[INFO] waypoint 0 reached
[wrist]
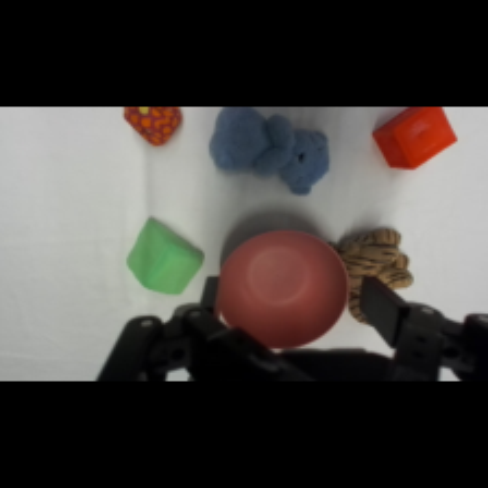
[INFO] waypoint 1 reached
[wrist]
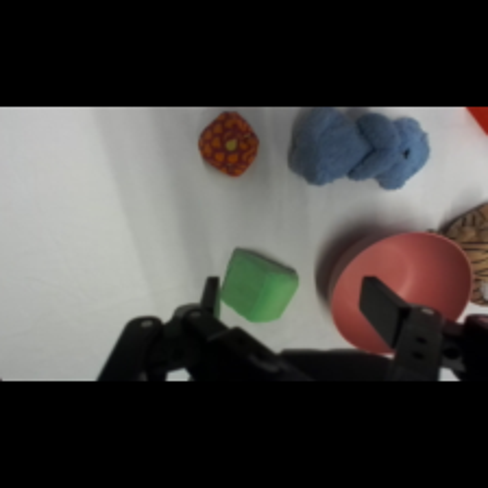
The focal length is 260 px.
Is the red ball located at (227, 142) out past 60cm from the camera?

No.

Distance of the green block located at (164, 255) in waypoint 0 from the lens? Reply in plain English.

35.2cm from the camera.

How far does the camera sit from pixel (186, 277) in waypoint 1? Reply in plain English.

38.0cm from the camera.

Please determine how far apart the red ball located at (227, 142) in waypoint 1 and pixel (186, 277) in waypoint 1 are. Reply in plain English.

Roughly 20.1cm.

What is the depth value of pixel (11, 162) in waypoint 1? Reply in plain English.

32.0cm, roughly.

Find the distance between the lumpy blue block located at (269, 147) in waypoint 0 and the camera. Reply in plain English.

30.5cm, roughly.

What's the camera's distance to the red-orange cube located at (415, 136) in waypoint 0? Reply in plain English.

Estimated at 30.4cm.

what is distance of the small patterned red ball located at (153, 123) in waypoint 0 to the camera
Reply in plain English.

It's about 29.9cm away.

